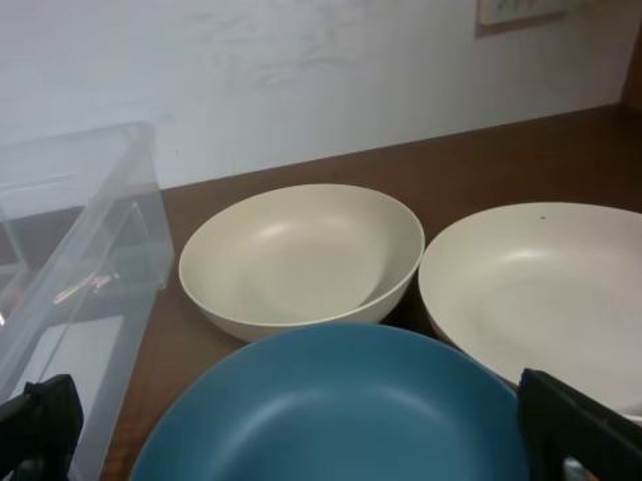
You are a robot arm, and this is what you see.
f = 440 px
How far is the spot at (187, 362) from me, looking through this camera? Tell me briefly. The camera sees the spot at (187, 362) at a depth of 32.7 centimeters.
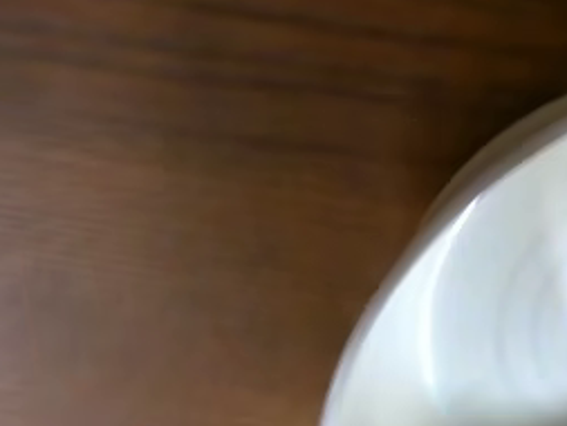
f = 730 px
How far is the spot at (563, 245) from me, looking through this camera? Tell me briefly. The camera sees the spot at (563, 245) at a depth of 12.8 centimeters.
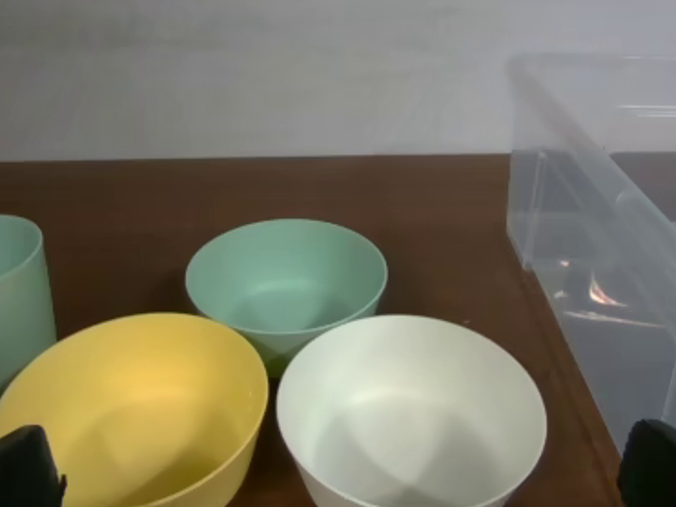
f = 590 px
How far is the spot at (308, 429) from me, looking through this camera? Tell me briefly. The camera sees the spot at (308, 429) at a depth of 29.4 centimeters.
